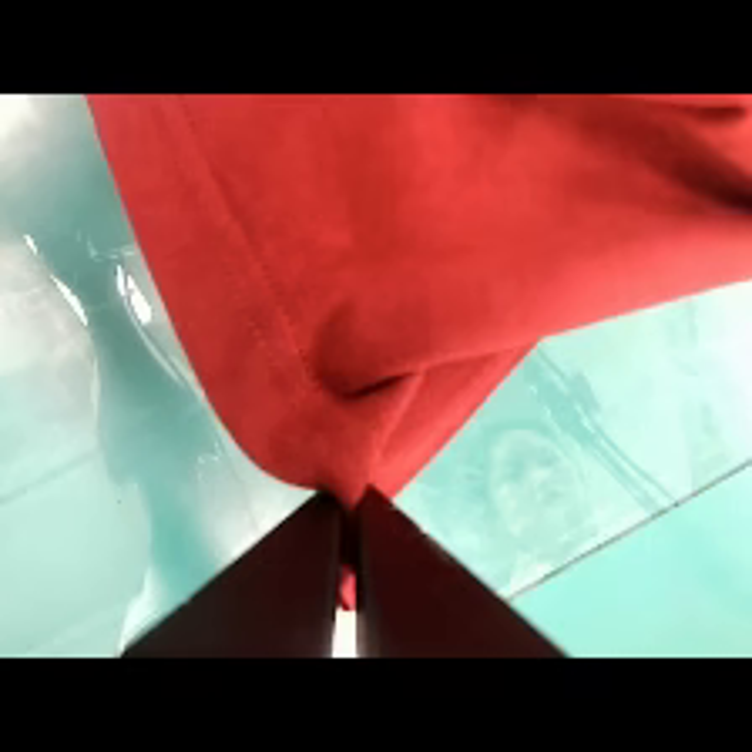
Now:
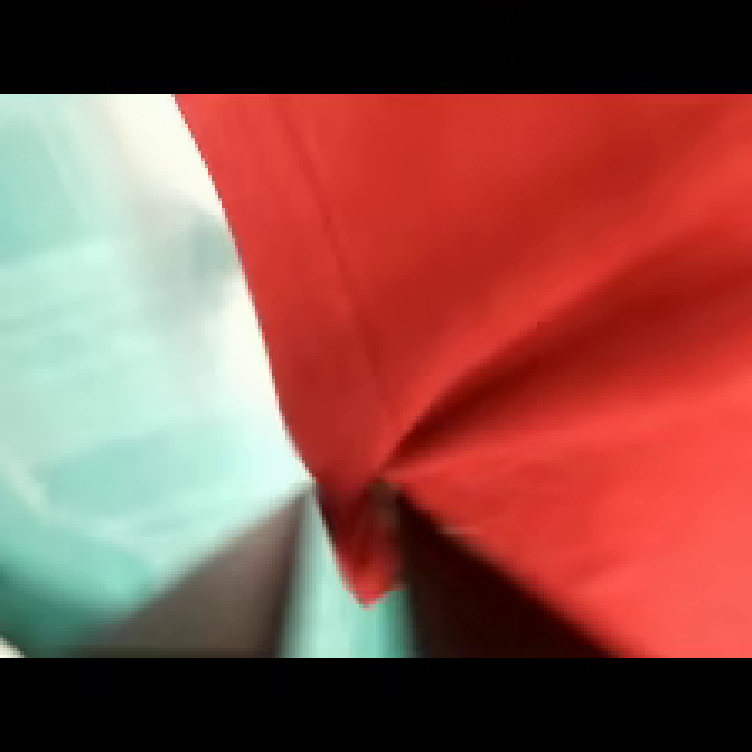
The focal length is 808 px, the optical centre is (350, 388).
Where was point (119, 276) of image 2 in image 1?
out of view
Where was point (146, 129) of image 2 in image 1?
out of view
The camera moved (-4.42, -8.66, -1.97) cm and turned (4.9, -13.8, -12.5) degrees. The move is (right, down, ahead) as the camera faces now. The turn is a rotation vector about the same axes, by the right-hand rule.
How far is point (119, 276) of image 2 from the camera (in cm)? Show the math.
Match in image 1: out of view, so can't triangulate
Depth ~ 20.1 cm
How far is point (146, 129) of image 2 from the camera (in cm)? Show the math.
Match in image 1: out of view, so can't triangulate
Depth ~ 19.0 cm
